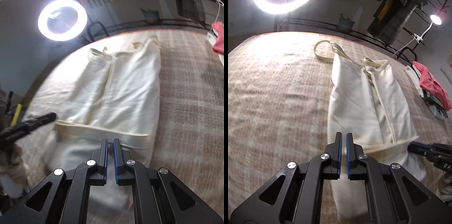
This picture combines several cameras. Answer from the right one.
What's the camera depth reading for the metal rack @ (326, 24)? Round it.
77 cm.
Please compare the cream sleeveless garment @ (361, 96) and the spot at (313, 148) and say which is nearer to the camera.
The spot at (313, 148).
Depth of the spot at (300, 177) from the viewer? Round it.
6 cm.
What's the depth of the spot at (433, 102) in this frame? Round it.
30 cm.
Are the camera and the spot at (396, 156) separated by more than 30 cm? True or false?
False.
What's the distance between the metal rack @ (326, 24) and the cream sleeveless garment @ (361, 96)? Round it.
102 cm.
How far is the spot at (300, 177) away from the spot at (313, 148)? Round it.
7 cm.
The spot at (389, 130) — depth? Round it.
18 cm.
